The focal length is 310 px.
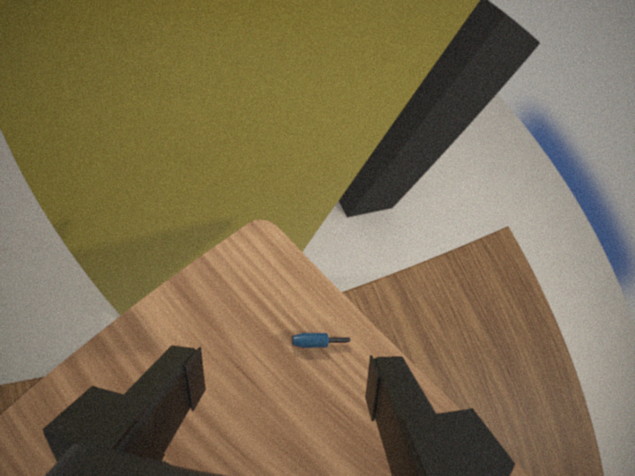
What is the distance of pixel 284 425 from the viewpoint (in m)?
0.173

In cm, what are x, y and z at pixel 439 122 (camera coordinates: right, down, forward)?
(43.8, -41.6, 101.0)

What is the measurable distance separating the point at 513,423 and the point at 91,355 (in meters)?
0.361

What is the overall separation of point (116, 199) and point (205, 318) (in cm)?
33.6

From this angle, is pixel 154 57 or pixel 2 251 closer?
pixel 154 57

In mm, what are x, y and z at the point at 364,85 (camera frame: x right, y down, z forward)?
(69, -225, 419)

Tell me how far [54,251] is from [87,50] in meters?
1.086

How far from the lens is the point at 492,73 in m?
0.836

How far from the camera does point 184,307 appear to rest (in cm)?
18.8

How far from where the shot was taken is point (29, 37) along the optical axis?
0.151 m

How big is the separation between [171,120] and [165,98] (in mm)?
36

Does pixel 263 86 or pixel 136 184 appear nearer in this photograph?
pixel 263 86

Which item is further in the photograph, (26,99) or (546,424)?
(546,424)

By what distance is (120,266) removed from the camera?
57.4 cm

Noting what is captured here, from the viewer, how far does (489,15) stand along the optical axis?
0.634 m

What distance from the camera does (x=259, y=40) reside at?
0.289m

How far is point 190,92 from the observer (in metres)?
0.313
